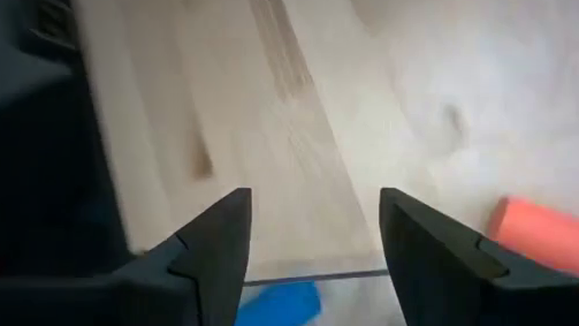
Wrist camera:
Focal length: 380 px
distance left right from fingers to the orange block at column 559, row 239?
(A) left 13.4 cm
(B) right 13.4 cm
(B) right 13.4 cm
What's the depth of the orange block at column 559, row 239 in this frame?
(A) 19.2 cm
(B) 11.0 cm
(A) 19.2 cm
